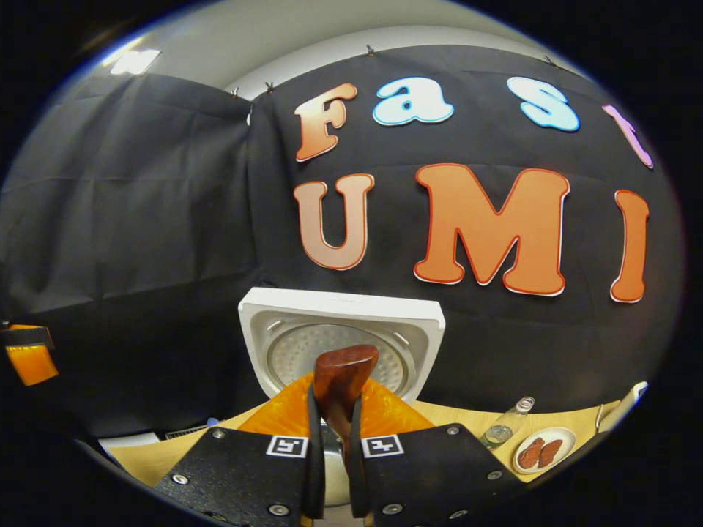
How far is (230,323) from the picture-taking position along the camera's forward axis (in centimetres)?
75.4

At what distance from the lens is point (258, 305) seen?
0.776 ft

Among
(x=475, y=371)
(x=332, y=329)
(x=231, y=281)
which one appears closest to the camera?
(x=332, y=329)

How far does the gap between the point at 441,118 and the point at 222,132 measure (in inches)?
33.25

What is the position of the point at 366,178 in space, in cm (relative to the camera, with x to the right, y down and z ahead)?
(4.3, -25.3, 58.5)

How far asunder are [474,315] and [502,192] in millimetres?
324

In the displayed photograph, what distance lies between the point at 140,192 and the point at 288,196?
0.530m

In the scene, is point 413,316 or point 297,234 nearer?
point 413,316

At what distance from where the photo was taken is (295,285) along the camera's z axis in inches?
32.73

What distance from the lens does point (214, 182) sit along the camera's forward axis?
0.718 metres

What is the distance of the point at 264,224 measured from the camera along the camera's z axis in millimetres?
853

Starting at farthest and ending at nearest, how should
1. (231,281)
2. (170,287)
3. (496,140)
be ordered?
(231,281) → (170,287) → (496,140)

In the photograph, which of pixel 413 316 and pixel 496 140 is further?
pixel 496 140

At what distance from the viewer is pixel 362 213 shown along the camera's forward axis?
1.997 ft

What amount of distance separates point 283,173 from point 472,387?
1.006 m

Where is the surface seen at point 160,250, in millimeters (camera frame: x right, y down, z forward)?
(-578, -49, 540)

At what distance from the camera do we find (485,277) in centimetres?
46.1

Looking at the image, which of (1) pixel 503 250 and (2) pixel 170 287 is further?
(2) pixel 170 287

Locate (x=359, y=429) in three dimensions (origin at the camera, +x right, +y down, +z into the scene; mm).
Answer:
(5, 72, 69)

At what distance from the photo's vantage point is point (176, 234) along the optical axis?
590 mm

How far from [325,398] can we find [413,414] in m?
0.041

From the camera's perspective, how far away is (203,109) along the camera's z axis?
0.617 metres

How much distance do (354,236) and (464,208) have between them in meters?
0.302
